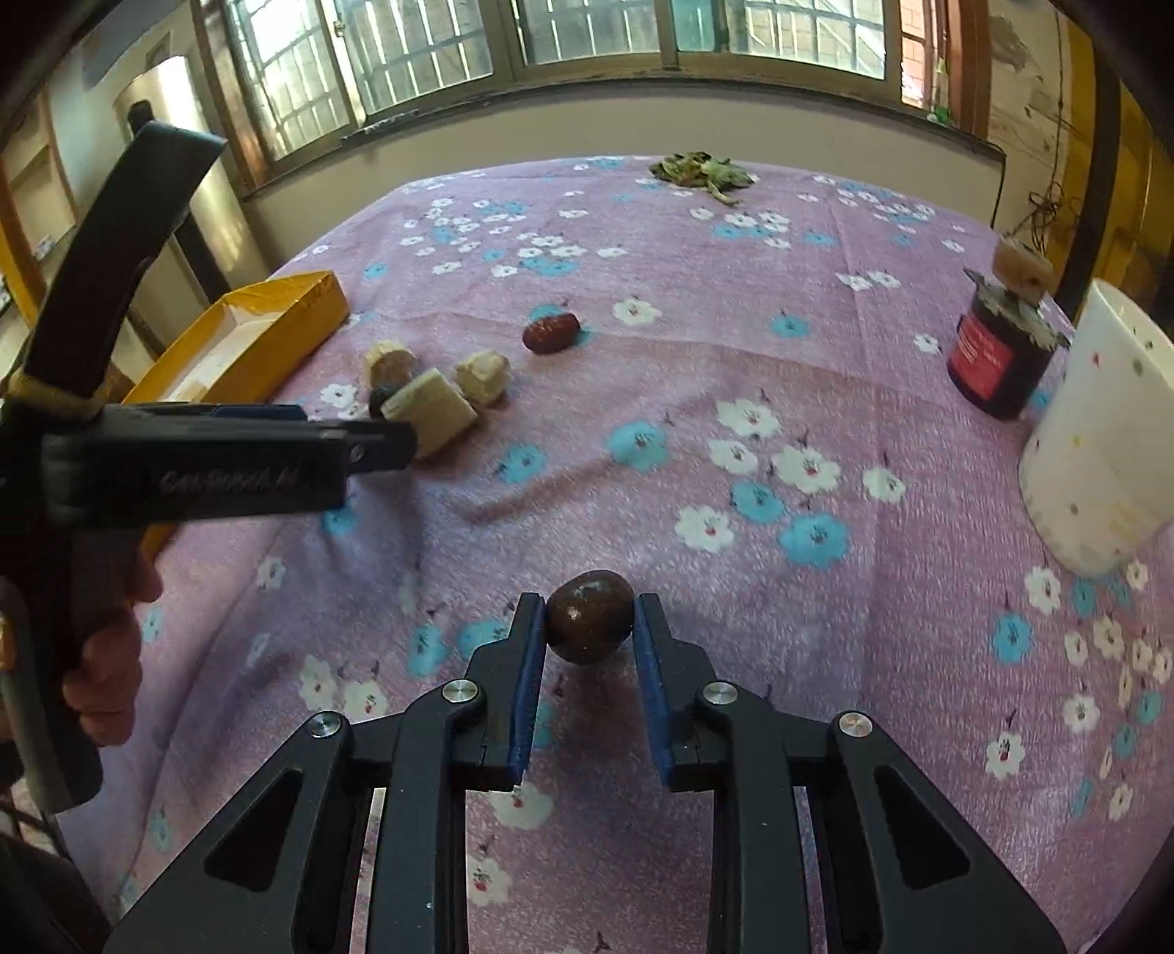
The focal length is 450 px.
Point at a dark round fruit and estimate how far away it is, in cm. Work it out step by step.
Position in the image: (588, 610)
Edges: (589, 571), (589, 663)
Apparent span = 663 − 571 = 92 px
True span ≈ 2.5 cm
Depth = focal length × true span / apparent span = 450 × 2.5 / 92 = 12.2 cm
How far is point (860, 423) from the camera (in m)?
0.171
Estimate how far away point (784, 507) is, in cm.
15.3
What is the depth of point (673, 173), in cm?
38.2
